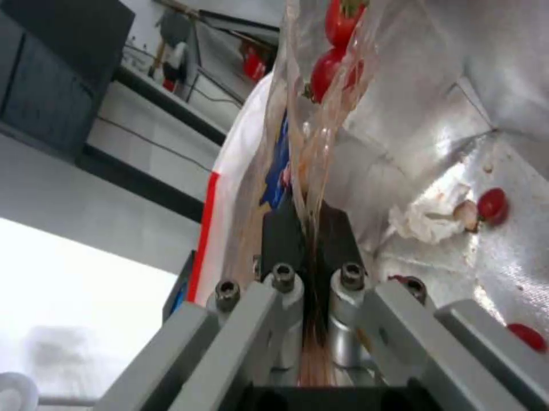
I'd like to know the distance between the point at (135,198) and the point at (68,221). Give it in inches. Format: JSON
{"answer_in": 8.1}

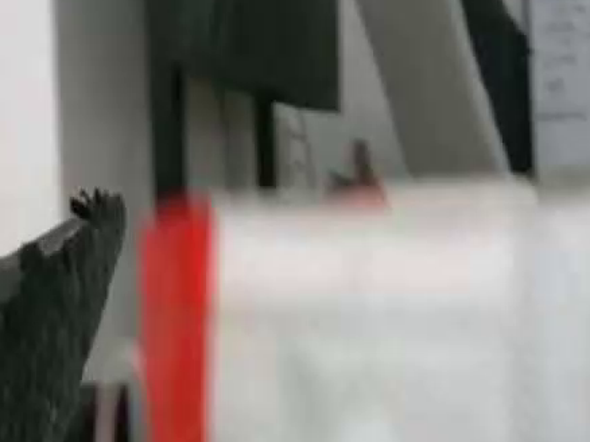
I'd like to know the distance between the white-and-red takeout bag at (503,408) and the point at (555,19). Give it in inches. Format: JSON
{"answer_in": 112.5}

